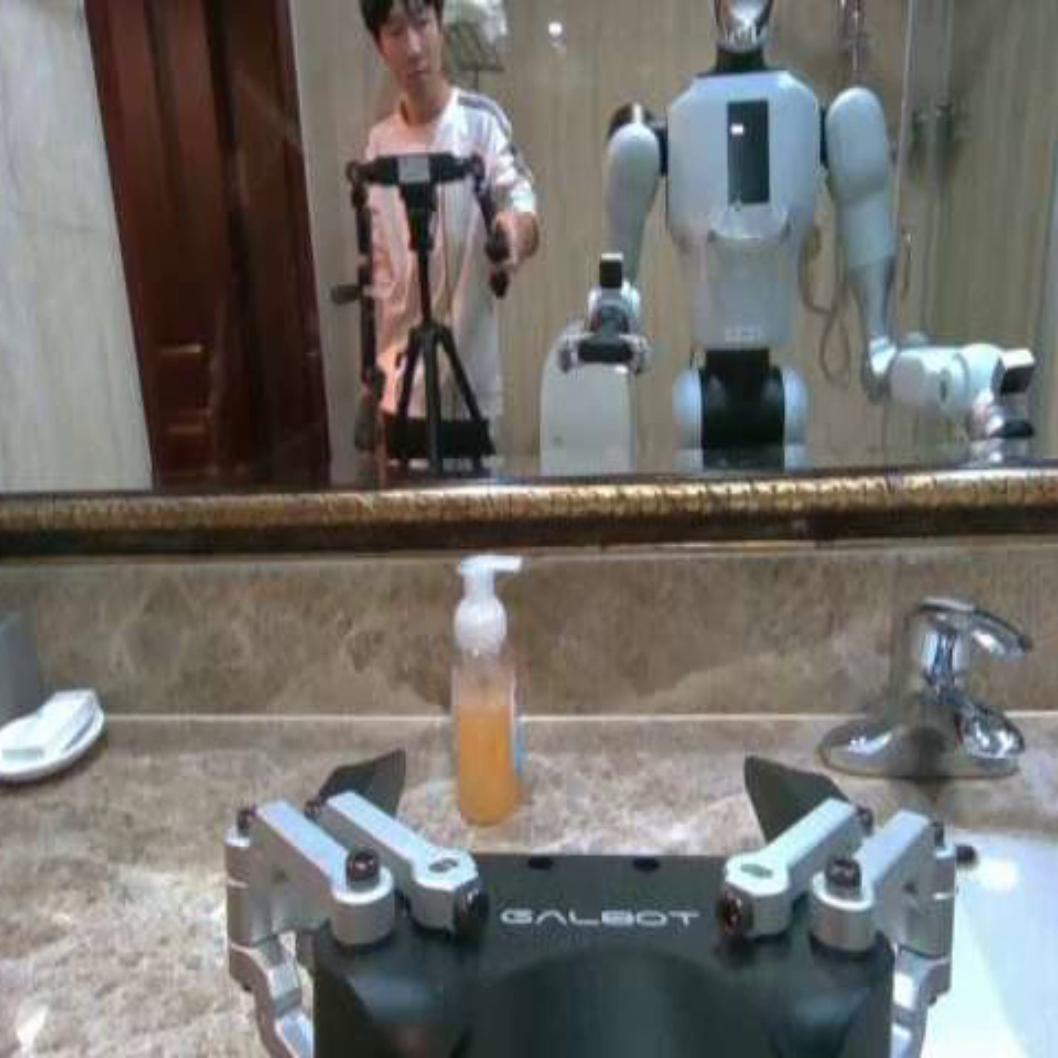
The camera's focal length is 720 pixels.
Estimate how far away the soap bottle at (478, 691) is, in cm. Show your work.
Actual span ≈ 4.8 cm
Edges: (452, 691), (516, 691)
Span in pixels = 516 - 452 = 64 px
Depth = focal length * actual span / span in pixels = 720 * 4.8 / 64 = 54.0 cm
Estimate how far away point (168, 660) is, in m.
0.675
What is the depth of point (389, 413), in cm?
172.7
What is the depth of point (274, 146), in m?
1.813
